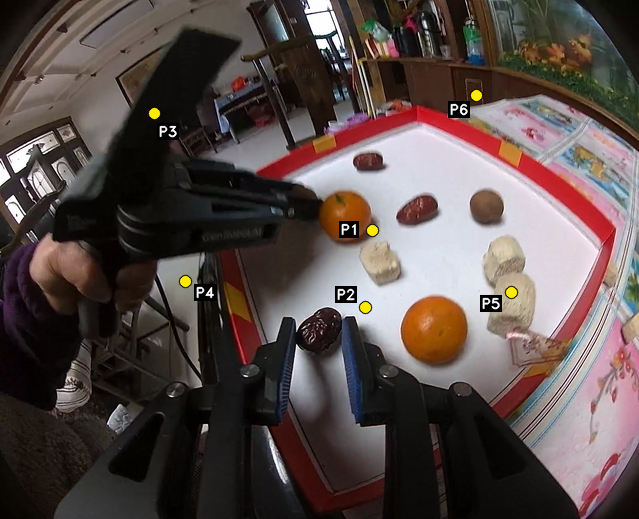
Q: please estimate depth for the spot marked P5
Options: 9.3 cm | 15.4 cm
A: 9.3 cm
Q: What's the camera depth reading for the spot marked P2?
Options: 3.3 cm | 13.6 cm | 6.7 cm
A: 13.6 cm
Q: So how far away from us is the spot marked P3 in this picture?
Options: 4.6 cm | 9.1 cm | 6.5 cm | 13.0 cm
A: 6.5 cm
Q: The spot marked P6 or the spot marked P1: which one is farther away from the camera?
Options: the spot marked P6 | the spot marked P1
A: the spot marked P6
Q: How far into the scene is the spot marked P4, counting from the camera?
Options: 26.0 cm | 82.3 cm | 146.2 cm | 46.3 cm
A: 146.2 cm
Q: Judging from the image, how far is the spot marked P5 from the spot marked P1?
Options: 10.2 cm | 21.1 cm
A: 10.2 cm
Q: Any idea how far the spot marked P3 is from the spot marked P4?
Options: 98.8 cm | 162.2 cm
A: 162.2 cm
